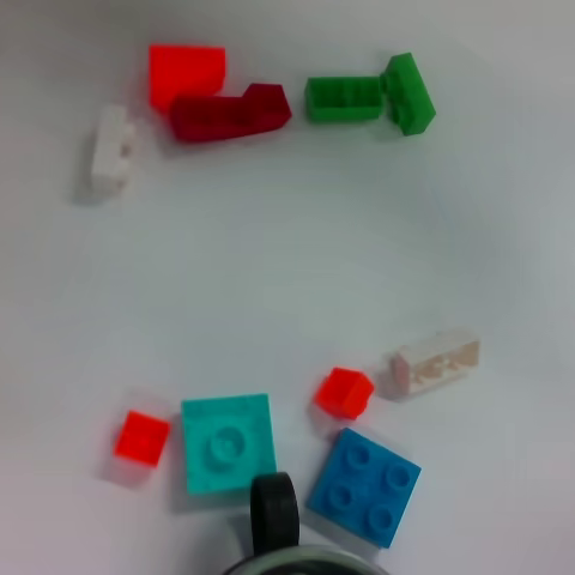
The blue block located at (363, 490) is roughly 1.2 inches across.
